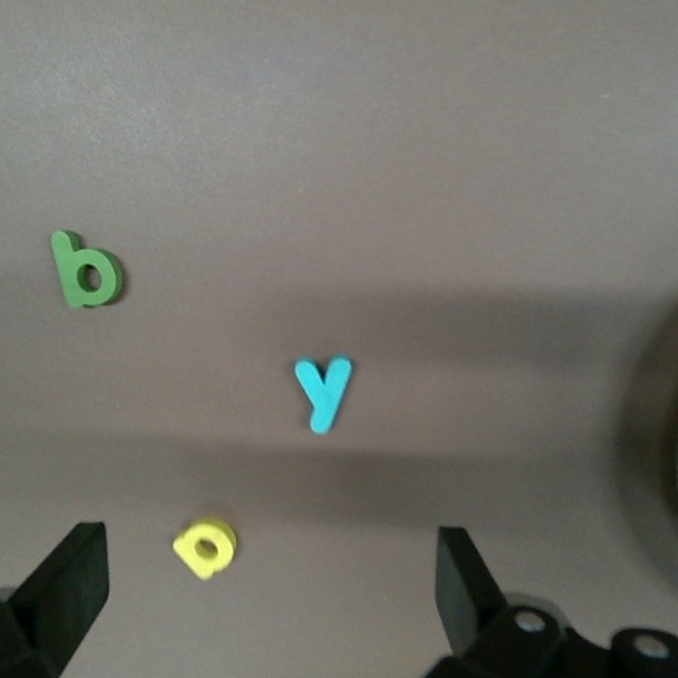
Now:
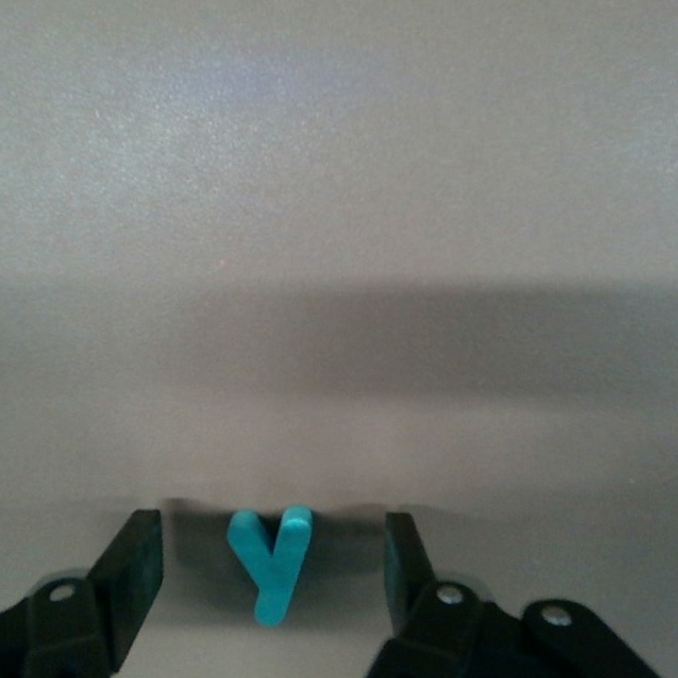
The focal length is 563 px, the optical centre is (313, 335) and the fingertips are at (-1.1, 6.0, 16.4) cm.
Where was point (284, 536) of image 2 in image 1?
[333, 371]
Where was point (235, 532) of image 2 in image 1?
[301, 367]
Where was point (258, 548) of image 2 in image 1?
[315, 379]
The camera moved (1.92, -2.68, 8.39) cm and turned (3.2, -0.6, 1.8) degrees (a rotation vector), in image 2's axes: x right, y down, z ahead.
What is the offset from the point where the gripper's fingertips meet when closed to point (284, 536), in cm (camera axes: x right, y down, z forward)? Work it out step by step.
Same point in image 1: (333, 371)
Lens distortion: small
Without the rotation = (333, 371) rotated by (-3.2, 0.6, -1.8) degrees = (341, 402)
Parallax in y = 402 - 536 = -134 px
Pixels from centre = 402 - 335 = 67 px
Depth = (focal length * move down - pixels from centre * move ahead) / parallax = (563 * (-2.68) - 67 * 8.39) / (-134) = (-1508.84 - 562.13) / (-134) = -2070.97 / (-134) = 15.5 cm
Right of the camera = (x - centre x) * depth / focal length = (284 - 313) * 15.5 / 563 = -0.8 cm
Down from the camera = (y - centre y) * depth / focal length = (536 - 335) * 15.5 / 563 = 5.5 cm
Offset = (right, down, depth) - fingertips = (-0.8, 5.5, 15.5) - (-1.1, 6.0, 16.4) = (0.3, -0.5, -0.9) cm
Between the fingers? yes
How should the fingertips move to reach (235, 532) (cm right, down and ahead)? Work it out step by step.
Same point in image 1: (301, 367)
Lens distortion: small
Without the rotation = (301, 367) rotated by (-3.2, 0.6, -1.8) degrees = (308, 399)
Parallax in y = 399 - 532 = -133 px
Pixels from centre = 399 - 335 = 64 px
Depth = (focal length * move down - pixels from centre * move ahead) / parallax = (563 * (-2.68) - 64 * 8.39) / (-133) = (-1508.84 - 536.96) / (-133) = -2045.8 / (-133) = 15.4 cm
Right of the camera = (x - centre x) * depth / focal length = (235 - 313) * 15.4 / 563 = -2.1 cm
Down from the camera = (y - centre y) * depth / focal length = (532 - 335) * 15.4 / 563 = 5.4 cm
Offset = (right, down, depth) - fingertips = (-2.1, 5.4, 15.4) - (-1.1, 6.0, 16.4) = (-1.0, -0.6, -1.0) cm
Between the fingers? yes
